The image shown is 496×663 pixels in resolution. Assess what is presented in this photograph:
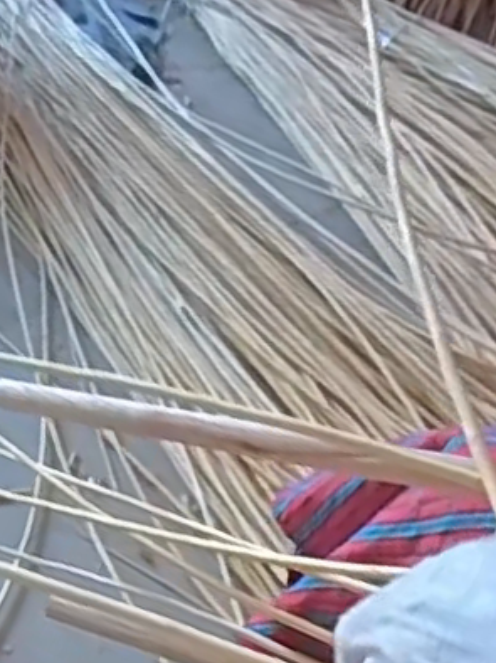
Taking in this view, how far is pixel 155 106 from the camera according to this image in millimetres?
1412

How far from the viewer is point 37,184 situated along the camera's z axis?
133.9 centimetres

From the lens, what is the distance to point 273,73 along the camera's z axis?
1.570 meters

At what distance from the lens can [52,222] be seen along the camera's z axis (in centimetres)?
128.8

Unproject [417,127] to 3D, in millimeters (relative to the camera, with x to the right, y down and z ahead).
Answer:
(217, -258, 1422)

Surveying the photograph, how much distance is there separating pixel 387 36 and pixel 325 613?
1.304 metres

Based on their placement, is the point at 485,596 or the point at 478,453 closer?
the point at 485,596

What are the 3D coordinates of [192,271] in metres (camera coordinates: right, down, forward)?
(-0.066, -0.066, 1.207)

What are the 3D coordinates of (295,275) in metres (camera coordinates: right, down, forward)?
(0.051, -0.060, 1.197)

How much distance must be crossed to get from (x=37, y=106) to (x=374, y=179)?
458 mm

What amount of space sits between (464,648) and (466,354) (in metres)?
0.884

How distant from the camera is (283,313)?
3.802ft

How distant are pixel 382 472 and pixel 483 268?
2.720 feet

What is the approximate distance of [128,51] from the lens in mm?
1548

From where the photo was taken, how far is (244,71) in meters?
1.615

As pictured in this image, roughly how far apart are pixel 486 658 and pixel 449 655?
1.1 centimetres

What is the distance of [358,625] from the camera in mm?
270

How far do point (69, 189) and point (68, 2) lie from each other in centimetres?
42.3

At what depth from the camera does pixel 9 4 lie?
1.570 meters
